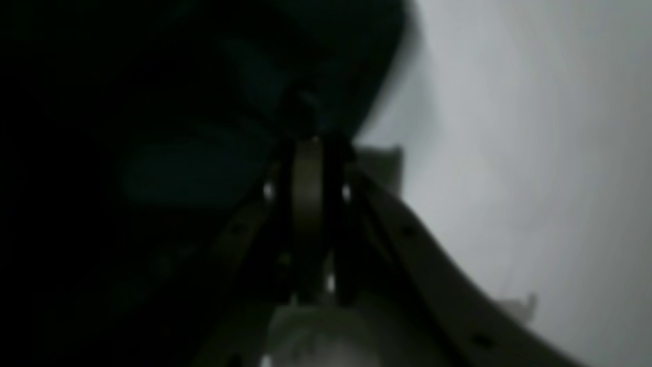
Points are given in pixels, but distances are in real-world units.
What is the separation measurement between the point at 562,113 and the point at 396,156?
0.237 feet

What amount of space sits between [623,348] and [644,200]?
8.0 centimetres

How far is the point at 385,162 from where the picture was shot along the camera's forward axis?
0.141m

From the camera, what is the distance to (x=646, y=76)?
0.522 ft

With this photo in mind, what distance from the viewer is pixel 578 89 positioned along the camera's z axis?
0.153 m

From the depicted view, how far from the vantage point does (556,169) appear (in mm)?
159

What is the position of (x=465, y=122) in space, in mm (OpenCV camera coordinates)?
(53, -23, 145)

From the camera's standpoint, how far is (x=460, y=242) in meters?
0.156

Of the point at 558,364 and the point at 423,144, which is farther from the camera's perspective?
the point at 423,144

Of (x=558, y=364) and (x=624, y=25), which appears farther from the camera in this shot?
(x=624, y=25)

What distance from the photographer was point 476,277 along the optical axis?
6.33 inches

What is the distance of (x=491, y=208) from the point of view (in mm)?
156

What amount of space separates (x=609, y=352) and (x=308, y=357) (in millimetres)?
159

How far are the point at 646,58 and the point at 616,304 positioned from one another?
114 mm

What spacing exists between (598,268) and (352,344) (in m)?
0.122

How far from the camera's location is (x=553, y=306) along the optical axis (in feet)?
0.570

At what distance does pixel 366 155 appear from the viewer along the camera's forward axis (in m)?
0.139

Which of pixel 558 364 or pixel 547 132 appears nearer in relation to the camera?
pixel 558 364

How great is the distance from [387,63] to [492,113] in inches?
1.91

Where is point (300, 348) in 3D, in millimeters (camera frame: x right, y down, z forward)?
(-10, 65, 146)

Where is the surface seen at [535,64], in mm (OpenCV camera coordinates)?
(80, -45, 147)
